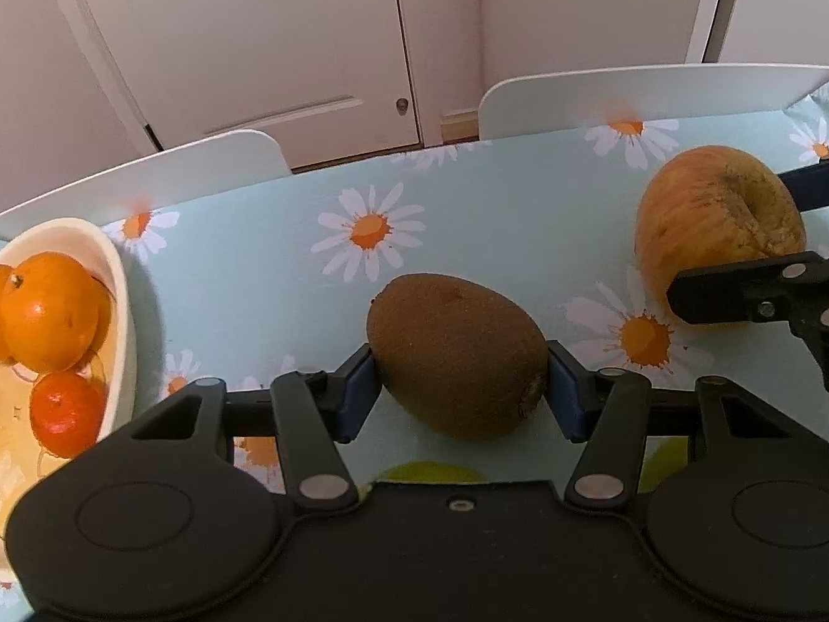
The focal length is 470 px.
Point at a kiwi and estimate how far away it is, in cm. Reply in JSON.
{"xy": [459, 354], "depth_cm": 12.9}
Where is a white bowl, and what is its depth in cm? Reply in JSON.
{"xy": [77, 238], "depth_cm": 18.7}
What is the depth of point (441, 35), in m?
1.081
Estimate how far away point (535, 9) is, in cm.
64.3
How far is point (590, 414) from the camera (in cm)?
10.0
